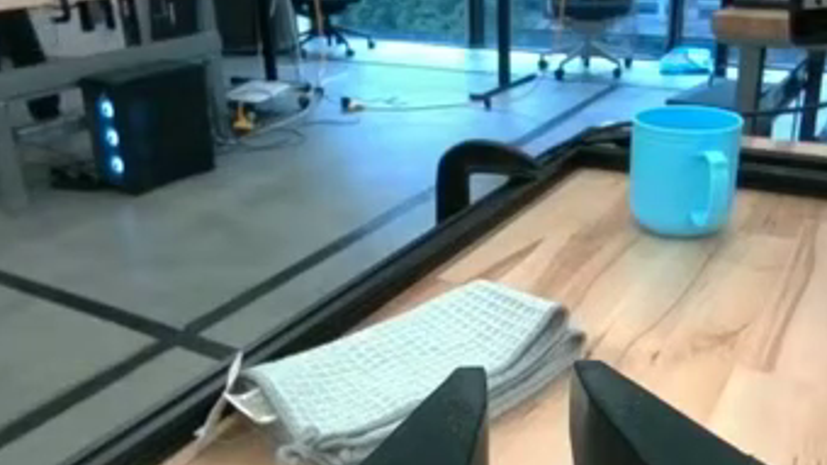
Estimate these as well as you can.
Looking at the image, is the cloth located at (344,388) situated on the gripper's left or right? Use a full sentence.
Horizontally, the cloth located at (344,388) is offset from the gripper to the left.

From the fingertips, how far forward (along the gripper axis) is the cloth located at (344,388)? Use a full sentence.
Moving straight along its axis, the tool tip reaches the level of the cloth located at (344,388) after 26.3 cm.

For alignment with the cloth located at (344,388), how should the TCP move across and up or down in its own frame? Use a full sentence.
To line the gripper up with the cloth located at (344,388) in its own frame, it should move 6.7 cm left and 14.5 cm down.

